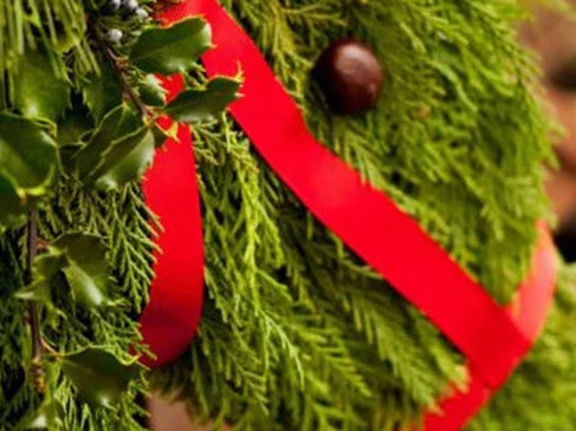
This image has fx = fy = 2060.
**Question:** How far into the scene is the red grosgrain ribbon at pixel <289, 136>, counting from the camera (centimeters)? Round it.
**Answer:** 104

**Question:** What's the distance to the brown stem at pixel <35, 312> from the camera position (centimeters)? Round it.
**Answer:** 92

